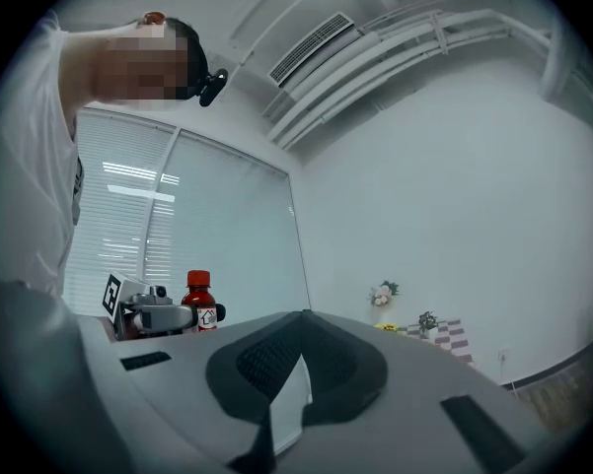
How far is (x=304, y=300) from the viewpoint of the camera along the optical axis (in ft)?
3.653

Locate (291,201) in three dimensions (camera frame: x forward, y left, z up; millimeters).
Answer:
(1378, 48, 334)

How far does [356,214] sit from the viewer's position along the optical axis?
3.931 feet

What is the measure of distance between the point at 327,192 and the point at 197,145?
1.189 m

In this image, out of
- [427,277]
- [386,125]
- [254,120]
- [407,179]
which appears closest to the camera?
[427,277]

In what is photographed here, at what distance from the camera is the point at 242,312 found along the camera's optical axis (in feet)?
2.533

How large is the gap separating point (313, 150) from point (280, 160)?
478 millimetres

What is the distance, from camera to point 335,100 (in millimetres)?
1039

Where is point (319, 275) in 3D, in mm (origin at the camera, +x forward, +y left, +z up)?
(1280, -199, -340)

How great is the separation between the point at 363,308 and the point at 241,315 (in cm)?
88.0

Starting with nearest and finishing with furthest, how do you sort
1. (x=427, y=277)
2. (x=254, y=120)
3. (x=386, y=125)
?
(x=427, y=277), (x=386, y=125), (x=254, y=120)

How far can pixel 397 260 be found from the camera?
940 mm

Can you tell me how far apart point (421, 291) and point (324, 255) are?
0.841 m

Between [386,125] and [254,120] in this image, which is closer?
[386,125]

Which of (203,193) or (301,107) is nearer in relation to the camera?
(203,193)

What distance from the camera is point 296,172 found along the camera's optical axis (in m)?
1.567

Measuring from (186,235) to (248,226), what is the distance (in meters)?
0.389

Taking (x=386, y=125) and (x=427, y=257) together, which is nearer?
(x=427, y=257)

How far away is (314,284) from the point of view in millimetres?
1222

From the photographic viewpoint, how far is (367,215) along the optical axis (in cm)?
113.2

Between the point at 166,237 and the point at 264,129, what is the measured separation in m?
1.478

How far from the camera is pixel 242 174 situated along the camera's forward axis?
107.6 cm

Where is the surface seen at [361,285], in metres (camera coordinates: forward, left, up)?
(1.089, -0.513, -0.385)
